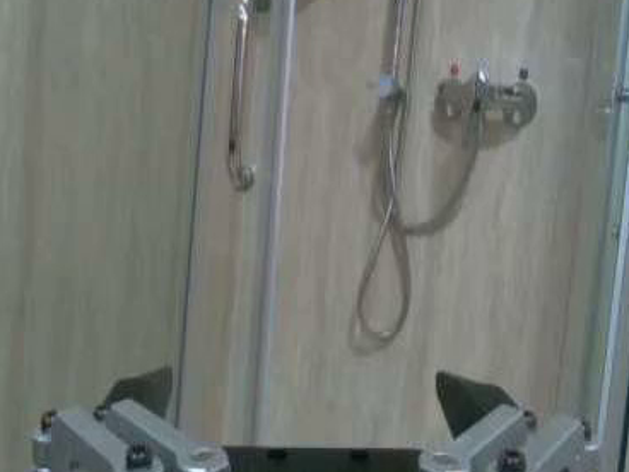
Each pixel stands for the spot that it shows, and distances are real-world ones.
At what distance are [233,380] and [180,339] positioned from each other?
0.217 feet

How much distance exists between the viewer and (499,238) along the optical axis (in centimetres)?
124.9

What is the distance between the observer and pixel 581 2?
1.195m

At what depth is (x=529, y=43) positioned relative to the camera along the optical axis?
123.2cm

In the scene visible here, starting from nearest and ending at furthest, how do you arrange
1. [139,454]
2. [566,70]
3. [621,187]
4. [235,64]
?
1. [139,454]
2. [235,64]
3. [621,187]
4. [566,70]

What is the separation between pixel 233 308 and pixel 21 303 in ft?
1.199

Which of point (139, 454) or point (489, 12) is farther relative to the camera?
point (489, 12)

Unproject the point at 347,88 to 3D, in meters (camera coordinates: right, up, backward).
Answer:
(0.077, 0.271, -1.353)

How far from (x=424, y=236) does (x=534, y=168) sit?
256 mm

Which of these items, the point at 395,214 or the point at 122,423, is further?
the point at 395,214

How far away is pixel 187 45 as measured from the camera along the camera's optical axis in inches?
22.99

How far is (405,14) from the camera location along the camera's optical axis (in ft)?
4.293

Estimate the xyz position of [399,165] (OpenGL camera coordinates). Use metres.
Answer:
(0.193, 0.126, -1.316)

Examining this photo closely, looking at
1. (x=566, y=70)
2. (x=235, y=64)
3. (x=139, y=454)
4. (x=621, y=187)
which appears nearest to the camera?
(x=139, y=454)

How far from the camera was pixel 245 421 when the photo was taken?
0.596 metres

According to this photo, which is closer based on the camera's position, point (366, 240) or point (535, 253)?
point (535, 253)

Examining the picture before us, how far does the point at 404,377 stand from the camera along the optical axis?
4.310ft

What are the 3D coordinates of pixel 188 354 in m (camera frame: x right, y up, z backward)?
(-0.135, -0.094, -0.591)

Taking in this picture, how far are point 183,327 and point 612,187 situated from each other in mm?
630

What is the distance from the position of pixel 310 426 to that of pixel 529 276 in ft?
1.858

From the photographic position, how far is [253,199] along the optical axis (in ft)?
1.938

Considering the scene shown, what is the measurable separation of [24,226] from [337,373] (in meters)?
0.801

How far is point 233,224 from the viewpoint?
590 millimetres
